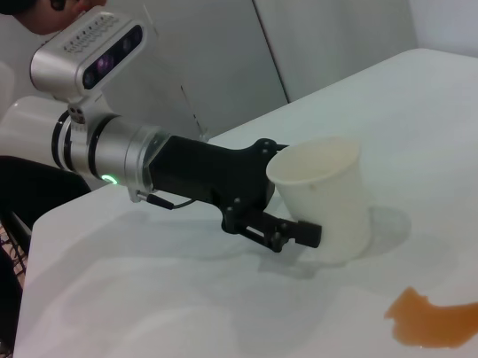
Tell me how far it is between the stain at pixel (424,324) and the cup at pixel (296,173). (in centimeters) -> That's roughly 15.0 centimeters.
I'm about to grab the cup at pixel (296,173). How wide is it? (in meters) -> Best guess: 0.062 meters.
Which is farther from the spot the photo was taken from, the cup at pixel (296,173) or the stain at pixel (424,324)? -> I think the cup.
